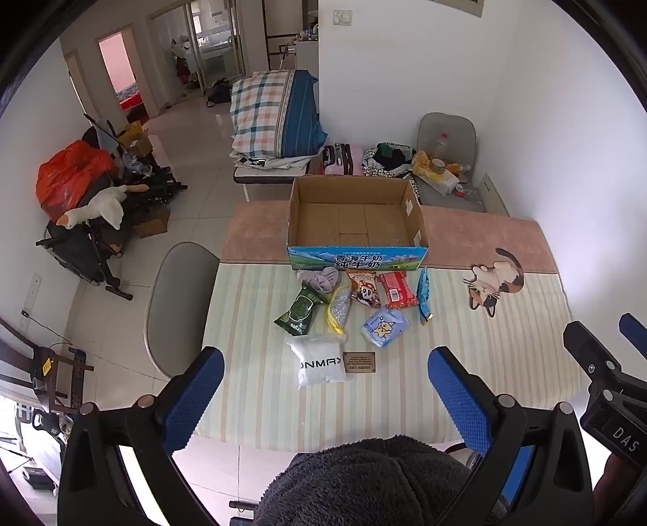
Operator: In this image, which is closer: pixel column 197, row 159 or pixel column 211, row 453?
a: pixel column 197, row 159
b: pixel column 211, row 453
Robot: b: pixel column 211, row 453
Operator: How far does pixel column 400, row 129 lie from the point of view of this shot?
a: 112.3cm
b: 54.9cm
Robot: a: 112.3cm
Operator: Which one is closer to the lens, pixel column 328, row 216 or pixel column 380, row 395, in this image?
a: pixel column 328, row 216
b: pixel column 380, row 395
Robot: b: pixel column 380, row 395
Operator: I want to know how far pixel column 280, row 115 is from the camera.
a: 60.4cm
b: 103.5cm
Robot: b: 103.5cm
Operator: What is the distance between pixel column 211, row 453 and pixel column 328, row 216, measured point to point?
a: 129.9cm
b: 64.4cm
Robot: a: 129.9cm
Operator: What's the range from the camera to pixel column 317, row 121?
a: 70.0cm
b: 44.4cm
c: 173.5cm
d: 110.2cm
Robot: d: 110.2cm
